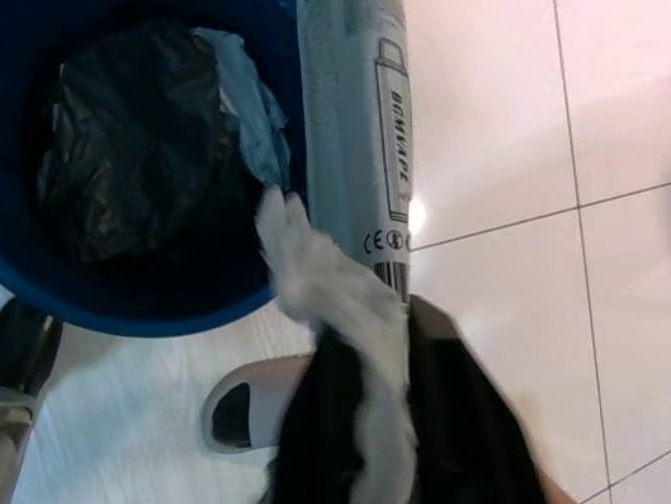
**which is nearer, the spot at pixel <71, 429> or the grey-white printed tube at <359, 109>**
That's the grey-white printed tube at <359, 109>.

**Now determine: the spot at pixel <123, 163> or the spot at pixel <45, 494>, which is farther from the camera?**
The spot at pixel <45, 494> is deeper.

**how far between the grey-white printed tube at <359, 109> and the spot at pixel <42, 361>**
It comes to 0.562 metres.

**Next: the spot at pixel <615, 32> or the spot at pixel <208, 98>, which is closer to the camera?**
The spot at pixel <208, 98> is nearer the lens.

**Estimate the camera's range to the spot at pixel <42, 361>.**
It's roughly 0.554 metres from the lens.

**What is the distance between the camera and the spot at pixel <456, 269>?**
0.816 metres or so.

